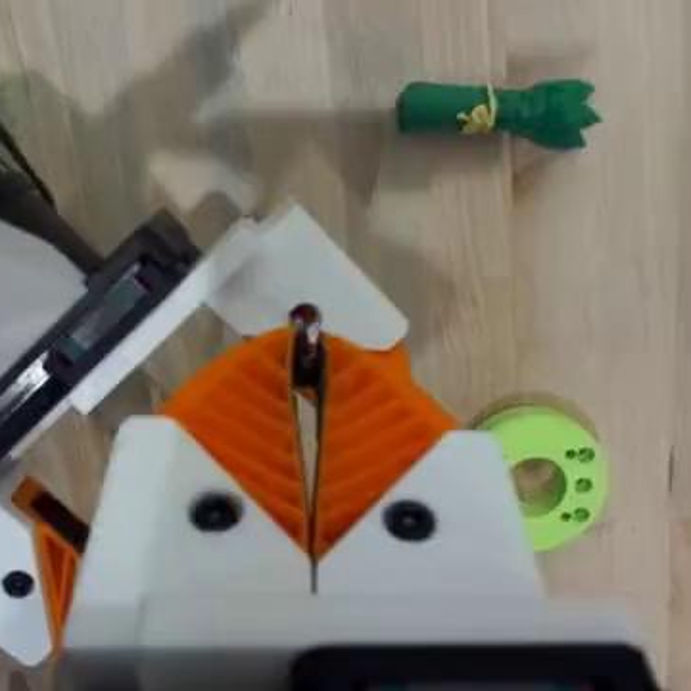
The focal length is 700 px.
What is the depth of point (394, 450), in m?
0.140
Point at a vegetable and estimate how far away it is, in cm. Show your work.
Position in the image: (500, 110)
Endpoints: (396, 117), (599, 114)
Apparent size = sqrt((599 - 396)^2 + (117 - 114)^2) = 203 px
True size: about 9.8 cm
Distance = focal length * true size / apparent size = 700 * 9.8 / 203 = 33.8 cm
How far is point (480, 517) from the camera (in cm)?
11.9
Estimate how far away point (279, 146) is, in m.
0.372
